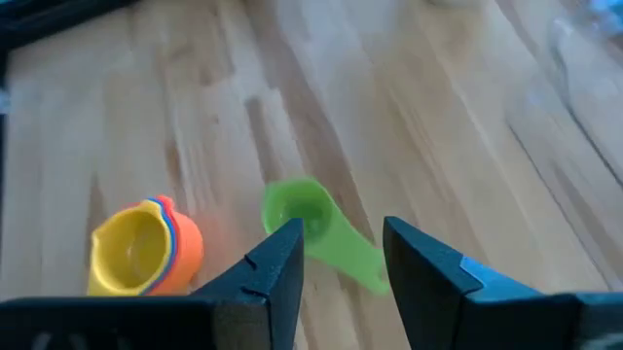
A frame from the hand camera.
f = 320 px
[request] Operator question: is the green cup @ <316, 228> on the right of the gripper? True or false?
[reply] False
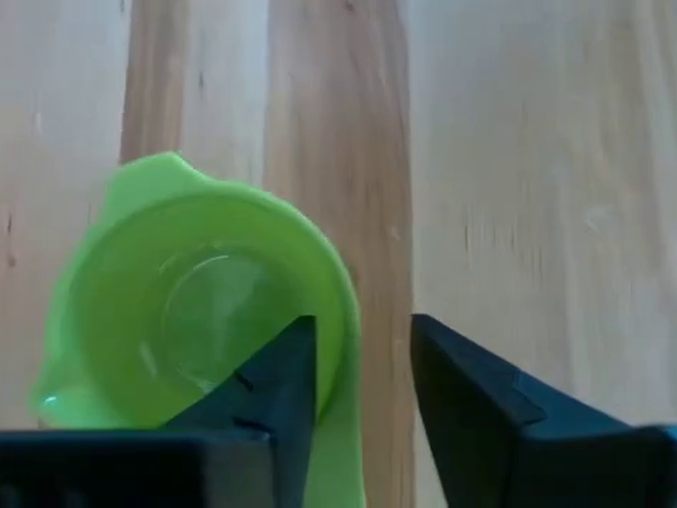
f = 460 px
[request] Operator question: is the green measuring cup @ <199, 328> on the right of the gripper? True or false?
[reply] False
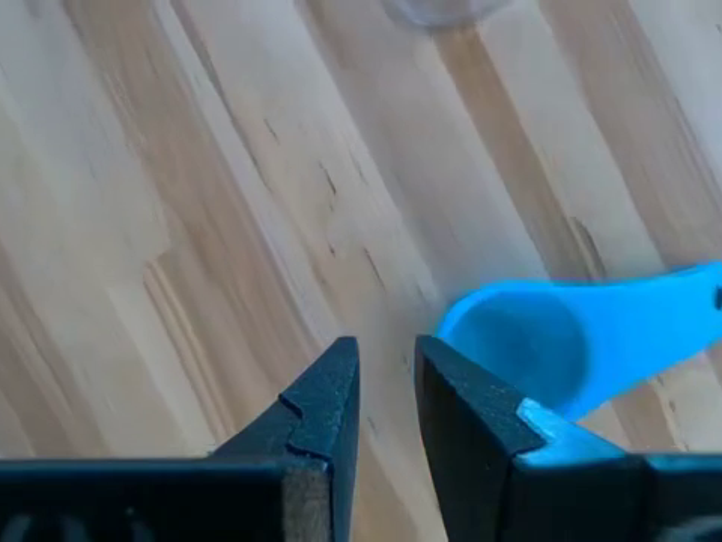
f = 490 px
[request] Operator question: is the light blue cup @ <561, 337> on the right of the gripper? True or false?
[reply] True
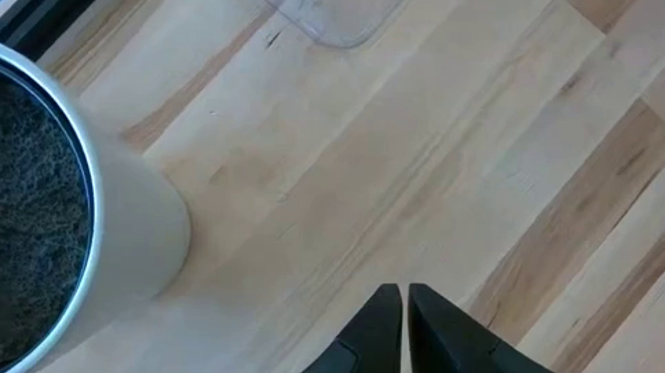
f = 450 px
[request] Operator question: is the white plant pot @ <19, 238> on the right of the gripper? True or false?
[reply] False
